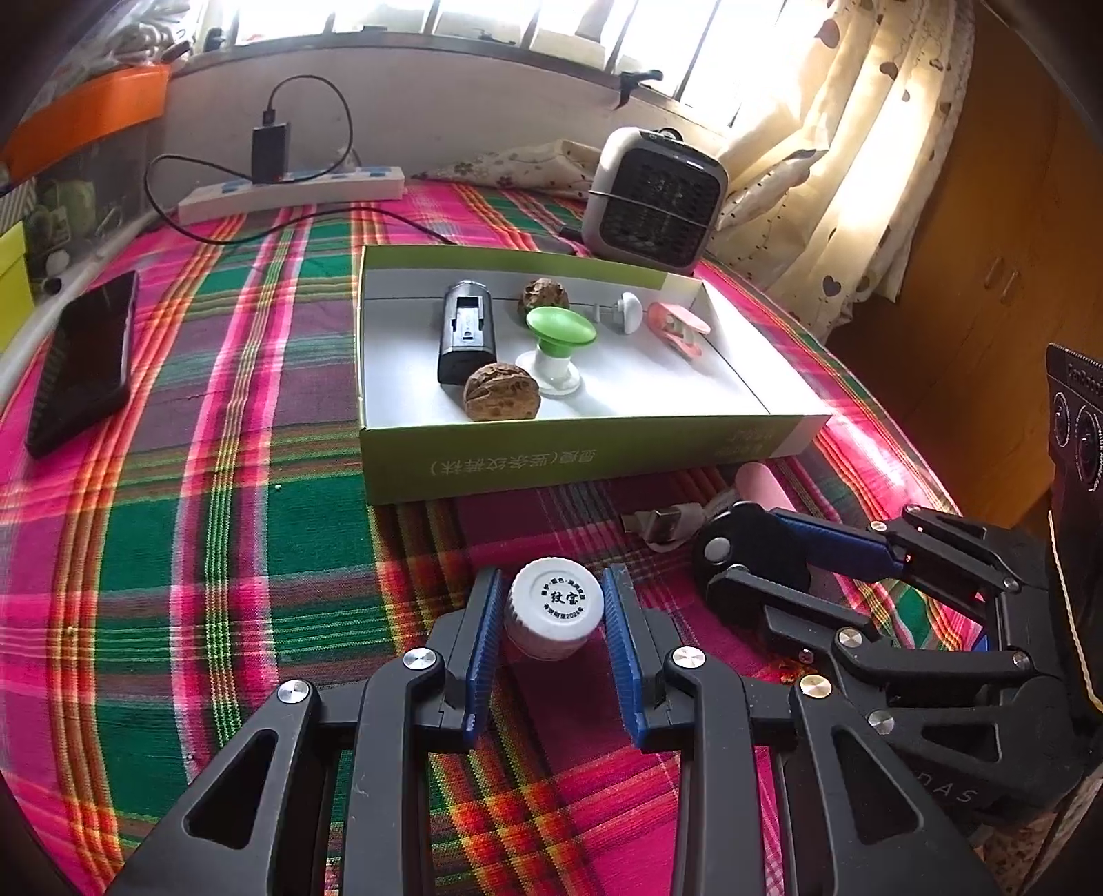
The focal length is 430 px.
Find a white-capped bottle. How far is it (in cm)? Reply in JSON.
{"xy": [555, 607], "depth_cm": 10.9}
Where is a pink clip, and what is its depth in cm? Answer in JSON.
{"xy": [680, 328], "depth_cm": 25.6}
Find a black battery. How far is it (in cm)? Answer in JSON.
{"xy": [464, 331], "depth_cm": 17.8}
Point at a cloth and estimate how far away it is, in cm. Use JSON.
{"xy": [207, 552], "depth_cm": 10.5}
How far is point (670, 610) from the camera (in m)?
0.140
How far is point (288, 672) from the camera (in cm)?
9.3
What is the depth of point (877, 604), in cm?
16.8
